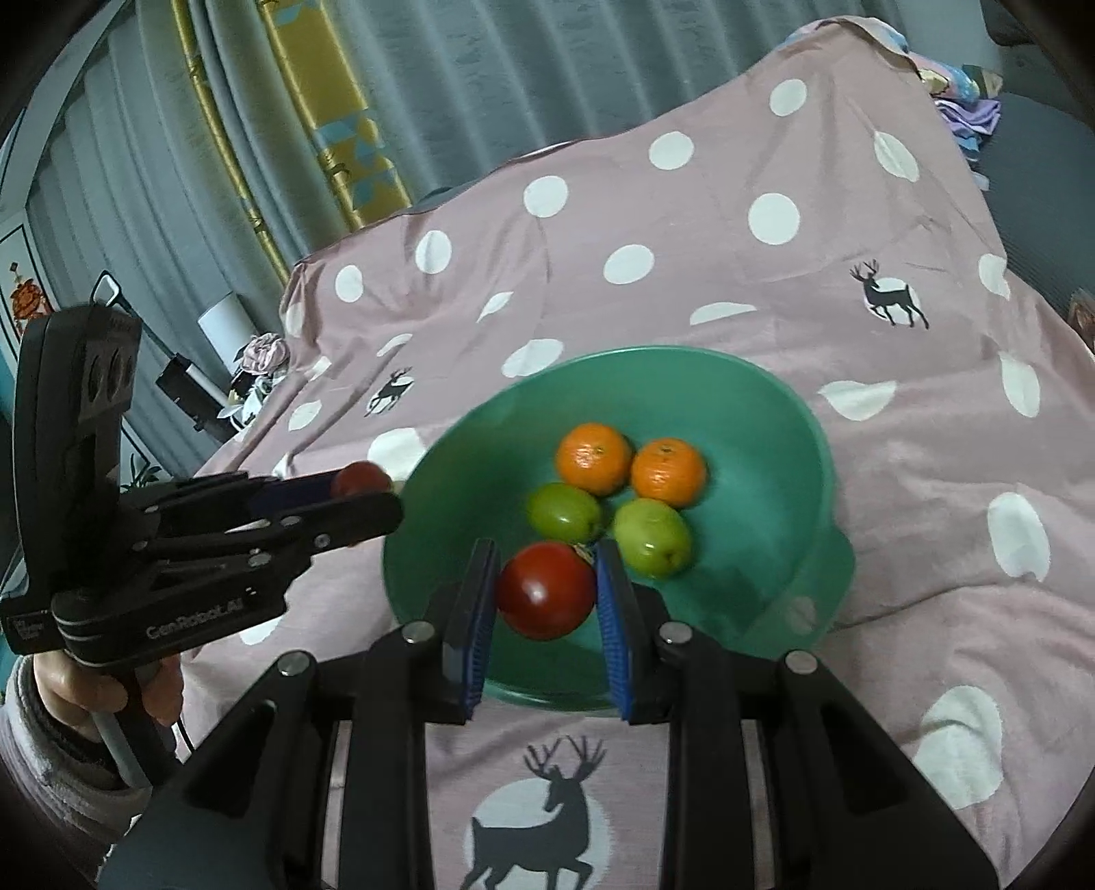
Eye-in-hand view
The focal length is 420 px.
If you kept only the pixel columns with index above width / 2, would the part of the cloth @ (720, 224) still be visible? Yes.
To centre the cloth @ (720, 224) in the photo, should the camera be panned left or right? Right.
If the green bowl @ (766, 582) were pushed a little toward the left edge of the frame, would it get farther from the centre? No.
